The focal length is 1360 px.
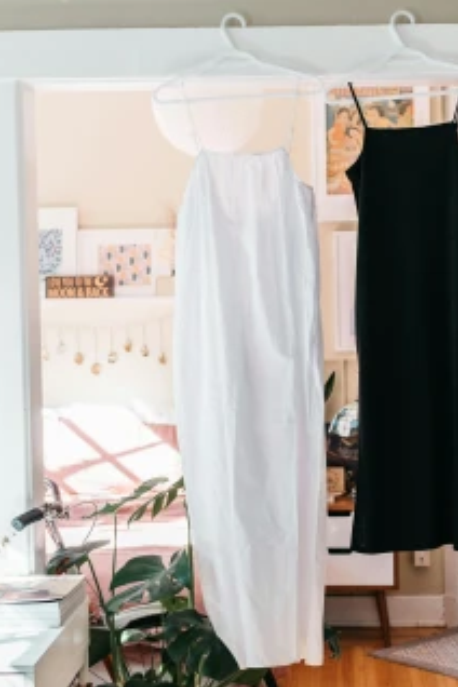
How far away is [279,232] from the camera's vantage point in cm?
323

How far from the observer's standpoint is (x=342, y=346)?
5.93 meters

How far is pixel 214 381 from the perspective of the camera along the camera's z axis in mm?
3233

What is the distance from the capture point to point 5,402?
333 centimetres

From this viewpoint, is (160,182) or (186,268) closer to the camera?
(186,268)

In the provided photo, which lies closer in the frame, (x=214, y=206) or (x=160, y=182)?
(x=214, y=206)

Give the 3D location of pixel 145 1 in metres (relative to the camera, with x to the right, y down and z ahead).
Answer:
(-0.20, -0.83, 3.27)

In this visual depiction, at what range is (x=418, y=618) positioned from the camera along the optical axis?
584 centimetres

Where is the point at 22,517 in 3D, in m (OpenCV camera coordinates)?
(-0.48, 0.41, 3.24)

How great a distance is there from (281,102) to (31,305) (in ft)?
9.54

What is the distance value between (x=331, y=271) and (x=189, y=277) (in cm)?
283

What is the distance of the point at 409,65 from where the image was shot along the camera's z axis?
320 centimetres

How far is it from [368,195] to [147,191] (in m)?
3.16

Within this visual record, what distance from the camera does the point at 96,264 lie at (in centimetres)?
630

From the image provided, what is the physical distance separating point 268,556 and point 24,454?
0.64 meters

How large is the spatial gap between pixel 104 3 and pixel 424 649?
3.20 meters

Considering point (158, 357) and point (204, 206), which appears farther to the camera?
point (158, 357)

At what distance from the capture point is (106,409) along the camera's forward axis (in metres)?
6.16

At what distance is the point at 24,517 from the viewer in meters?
3.24

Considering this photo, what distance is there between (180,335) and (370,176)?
596 millimetres

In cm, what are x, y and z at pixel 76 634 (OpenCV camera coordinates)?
(-35, 68, 323)
